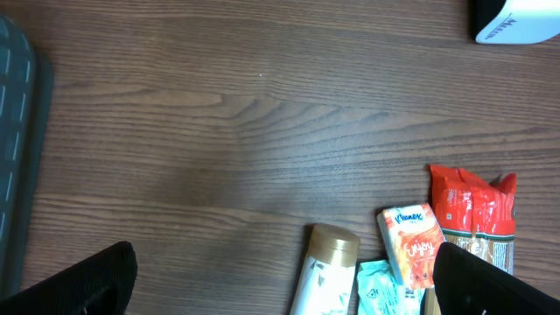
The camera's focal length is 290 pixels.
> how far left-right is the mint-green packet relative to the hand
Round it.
4 inches to the right
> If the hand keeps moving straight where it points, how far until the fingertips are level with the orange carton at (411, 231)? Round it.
6 inches
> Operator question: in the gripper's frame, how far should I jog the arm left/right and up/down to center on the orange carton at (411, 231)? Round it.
5 inches to the right; 5 inches down
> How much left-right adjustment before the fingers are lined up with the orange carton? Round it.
5 inches to the right
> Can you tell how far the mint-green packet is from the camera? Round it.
11 inches
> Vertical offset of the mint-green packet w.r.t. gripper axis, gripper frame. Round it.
7 inches down
